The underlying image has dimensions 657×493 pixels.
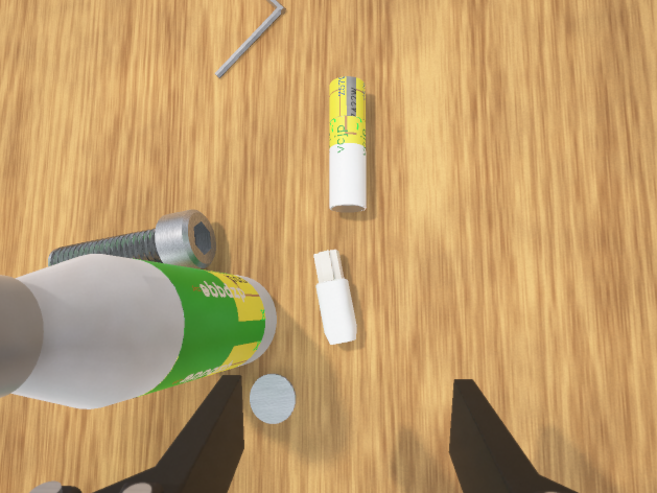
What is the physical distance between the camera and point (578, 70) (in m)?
0.20

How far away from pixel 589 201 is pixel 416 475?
15.1cm

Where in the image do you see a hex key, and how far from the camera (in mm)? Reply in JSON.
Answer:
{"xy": [256, 33], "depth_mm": 245}

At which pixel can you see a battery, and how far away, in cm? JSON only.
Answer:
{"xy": [348, 145], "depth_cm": 20.7}

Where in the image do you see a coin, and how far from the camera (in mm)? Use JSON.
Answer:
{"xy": [273, 398], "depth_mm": 215}

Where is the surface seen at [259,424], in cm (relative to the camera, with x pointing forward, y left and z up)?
(21.7, 3.5, -9.1)

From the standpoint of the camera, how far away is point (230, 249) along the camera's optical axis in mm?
235

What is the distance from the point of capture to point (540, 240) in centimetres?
19.6

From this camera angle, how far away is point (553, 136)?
0.20m

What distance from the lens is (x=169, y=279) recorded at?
146 mm

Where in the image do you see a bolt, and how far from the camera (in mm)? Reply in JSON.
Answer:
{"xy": [149, 248], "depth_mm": 219}

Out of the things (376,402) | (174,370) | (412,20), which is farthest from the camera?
(412,20)

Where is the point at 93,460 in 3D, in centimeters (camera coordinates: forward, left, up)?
(23.8, 13.0, -11.9)

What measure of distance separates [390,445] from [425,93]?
176 mm

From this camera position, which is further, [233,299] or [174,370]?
[233,299]

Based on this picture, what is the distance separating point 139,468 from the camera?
0.23 meters

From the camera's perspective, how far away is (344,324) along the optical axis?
0.651 feet

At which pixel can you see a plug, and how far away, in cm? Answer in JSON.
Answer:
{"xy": [334, 299], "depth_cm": 20.1}

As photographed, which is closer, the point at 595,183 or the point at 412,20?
the point at 595,183

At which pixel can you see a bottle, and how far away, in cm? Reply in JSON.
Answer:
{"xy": [110, 329], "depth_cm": 11.8}

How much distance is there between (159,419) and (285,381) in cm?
7.6

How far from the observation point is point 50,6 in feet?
0.96

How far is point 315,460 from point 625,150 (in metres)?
0.21
